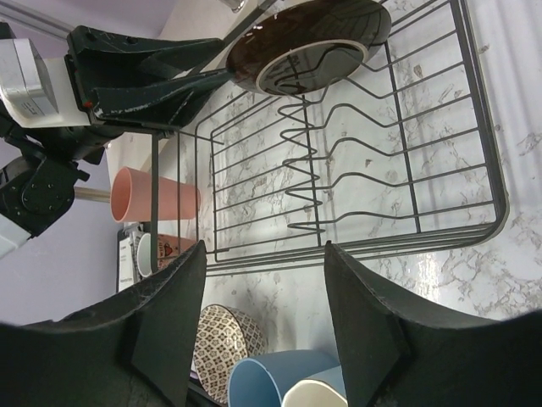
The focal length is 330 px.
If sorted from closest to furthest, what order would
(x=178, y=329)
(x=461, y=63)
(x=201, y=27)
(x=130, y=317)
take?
(x=130, y=317) < (x=178, y=329) < (x=461, y=63) < (x=201, y=27)

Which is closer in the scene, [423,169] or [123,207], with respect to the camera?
[423,169]

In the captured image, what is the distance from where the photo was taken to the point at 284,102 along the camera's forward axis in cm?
45.6

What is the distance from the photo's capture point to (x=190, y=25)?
1.778 ft

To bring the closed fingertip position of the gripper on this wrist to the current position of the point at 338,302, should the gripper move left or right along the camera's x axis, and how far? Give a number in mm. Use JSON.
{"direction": "right", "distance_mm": 27}

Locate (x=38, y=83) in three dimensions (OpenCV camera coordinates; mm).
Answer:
(-158, -82, 223)

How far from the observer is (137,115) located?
0.953 feet

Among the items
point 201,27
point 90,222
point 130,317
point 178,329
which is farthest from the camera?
point 90,222

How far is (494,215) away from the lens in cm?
26.7

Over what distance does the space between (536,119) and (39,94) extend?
0.368m

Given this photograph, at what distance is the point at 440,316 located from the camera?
68mm

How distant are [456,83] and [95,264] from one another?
82.4cm

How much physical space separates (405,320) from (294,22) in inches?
9.83

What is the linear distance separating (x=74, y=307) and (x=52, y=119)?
0.659m

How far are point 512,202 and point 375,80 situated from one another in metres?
0.182

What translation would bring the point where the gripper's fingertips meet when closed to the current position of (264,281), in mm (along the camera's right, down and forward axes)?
(-5, 83, 299)

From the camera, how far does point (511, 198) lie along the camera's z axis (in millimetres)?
260

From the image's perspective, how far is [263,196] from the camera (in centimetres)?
46.4

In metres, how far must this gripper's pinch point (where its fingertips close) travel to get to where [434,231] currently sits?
0.212

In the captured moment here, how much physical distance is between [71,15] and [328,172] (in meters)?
0.724

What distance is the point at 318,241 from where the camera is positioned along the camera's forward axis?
39.0 centimetres

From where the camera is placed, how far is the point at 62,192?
13.32 inches

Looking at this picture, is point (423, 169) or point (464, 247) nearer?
point (464, 247)

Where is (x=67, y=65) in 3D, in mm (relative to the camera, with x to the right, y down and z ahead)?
(-165, -113, 267)

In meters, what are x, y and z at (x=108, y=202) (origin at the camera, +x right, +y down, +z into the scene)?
(-0.336, -0.005, 0.688)

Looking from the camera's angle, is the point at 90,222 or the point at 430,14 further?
the point at 90,222

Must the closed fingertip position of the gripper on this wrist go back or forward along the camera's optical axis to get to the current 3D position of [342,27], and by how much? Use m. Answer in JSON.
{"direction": "forward", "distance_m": 0.113}
